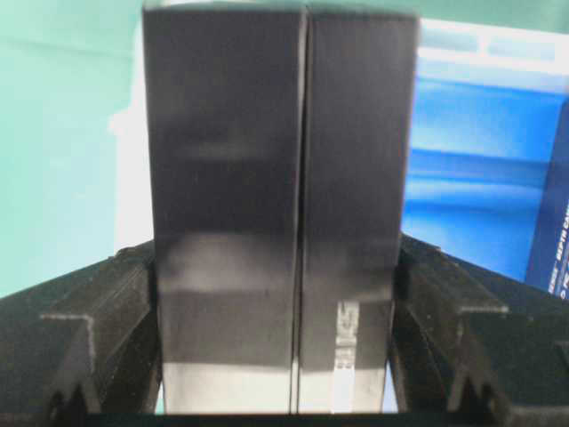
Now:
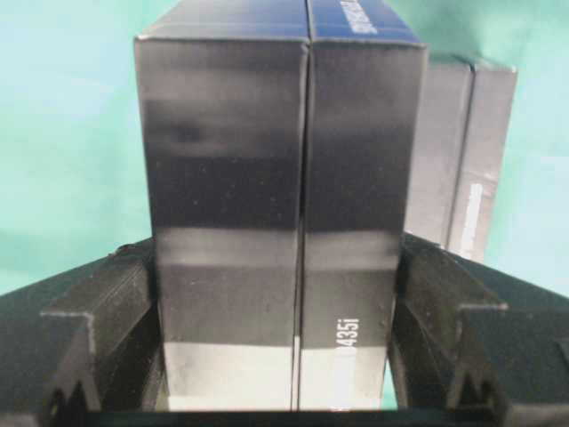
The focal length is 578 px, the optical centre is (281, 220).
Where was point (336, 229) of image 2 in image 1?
moved
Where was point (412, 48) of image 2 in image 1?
moved
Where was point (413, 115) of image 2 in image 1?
moved
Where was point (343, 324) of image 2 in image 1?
moved
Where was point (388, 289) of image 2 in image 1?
moved
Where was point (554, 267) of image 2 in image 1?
out of view
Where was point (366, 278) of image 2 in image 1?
moved
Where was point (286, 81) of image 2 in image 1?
moved
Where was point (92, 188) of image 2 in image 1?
out of view
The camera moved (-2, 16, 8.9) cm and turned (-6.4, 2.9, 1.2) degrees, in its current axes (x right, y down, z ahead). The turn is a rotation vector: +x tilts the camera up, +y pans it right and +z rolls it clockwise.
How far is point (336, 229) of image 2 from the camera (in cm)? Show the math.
Same point in image 1: it moved, so can't triangulate
Depth ≈ 11.7 cm
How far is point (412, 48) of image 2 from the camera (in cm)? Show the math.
Same point in image 1: it moved, so can't triangulate
Depth ≈ 9.9 cm
